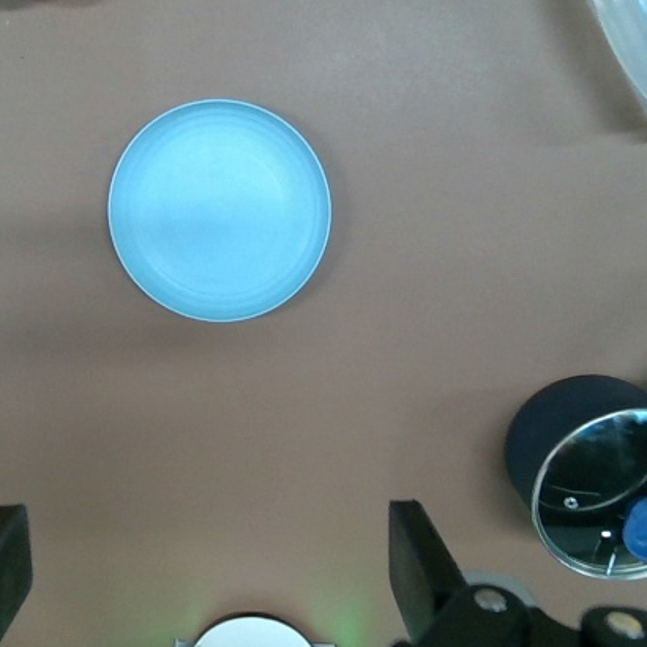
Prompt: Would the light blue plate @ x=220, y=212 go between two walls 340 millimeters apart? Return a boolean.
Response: True

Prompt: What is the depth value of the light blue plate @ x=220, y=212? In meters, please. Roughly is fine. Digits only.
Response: 0.57

